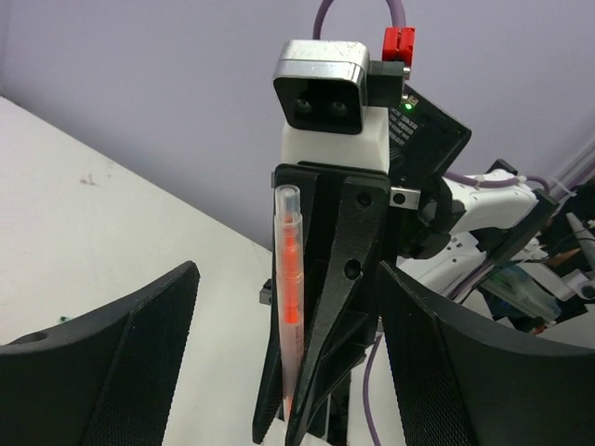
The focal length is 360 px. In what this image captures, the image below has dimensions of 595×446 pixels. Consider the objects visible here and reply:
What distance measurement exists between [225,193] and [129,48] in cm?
32.5

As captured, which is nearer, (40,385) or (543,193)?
(40,385)

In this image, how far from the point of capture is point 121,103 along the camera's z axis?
72.1 centimetres

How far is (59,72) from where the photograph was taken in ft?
2.331

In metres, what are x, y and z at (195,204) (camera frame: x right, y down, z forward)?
(-0.239, -0.046, 0.804)

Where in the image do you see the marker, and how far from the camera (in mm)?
(290,279), 144 mm

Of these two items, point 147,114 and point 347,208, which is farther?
point 147,114

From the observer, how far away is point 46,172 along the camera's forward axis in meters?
0.612

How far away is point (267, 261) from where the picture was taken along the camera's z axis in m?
0.750

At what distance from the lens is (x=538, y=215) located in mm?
433

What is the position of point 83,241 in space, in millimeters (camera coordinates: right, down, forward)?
(-335, 23, 547)

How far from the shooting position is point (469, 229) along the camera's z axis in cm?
38.0

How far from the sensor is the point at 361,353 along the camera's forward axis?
0.198 m

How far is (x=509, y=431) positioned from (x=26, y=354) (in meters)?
0.083

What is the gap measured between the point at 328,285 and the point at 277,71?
99 mm

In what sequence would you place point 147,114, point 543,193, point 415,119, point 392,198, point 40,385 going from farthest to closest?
point 147,114, point 543,193, point 415,119, point 392,198, point 40,385

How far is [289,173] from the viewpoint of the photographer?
7.10 inches
